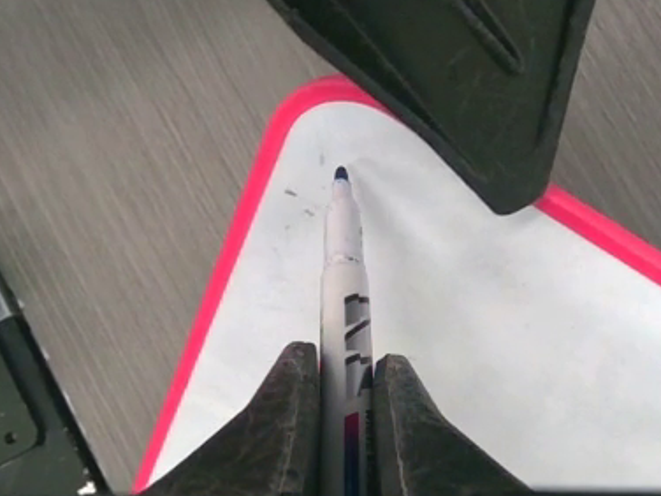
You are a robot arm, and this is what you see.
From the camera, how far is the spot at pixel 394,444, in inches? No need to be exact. 4 in
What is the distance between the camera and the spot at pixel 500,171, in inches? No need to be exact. 6 in
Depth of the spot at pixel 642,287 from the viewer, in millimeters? 180 mm
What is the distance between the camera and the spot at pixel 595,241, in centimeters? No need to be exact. 18 cm
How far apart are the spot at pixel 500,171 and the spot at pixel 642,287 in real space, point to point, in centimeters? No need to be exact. 5 cm
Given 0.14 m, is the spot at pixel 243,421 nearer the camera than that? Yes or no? yes
